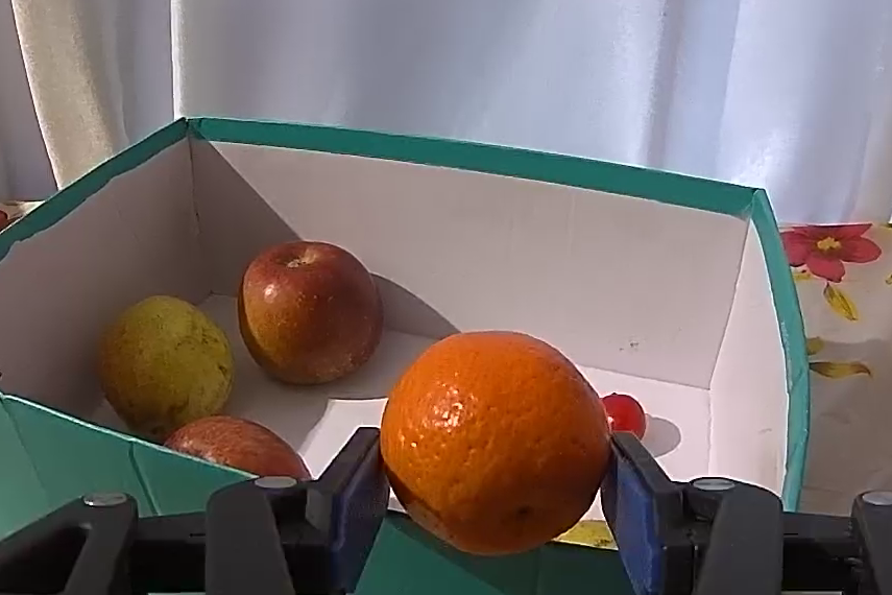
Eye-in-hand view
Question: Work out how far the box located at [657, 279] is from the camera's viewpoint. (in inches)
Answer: The camera is 13.8 in from the box located at [657, 279].

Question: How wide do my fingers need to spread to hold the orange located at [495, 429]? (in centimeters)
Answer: Looks like 3.9 cm.

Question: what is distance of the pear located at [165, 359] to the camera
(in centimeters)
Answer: Maybe 30.4 cm.

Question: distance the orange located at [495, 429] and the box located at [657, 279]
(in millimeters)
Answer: Estimated: 241 mm.

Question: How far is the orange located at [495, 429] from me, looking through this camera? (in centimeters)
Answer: I'd say 12.1 cm.

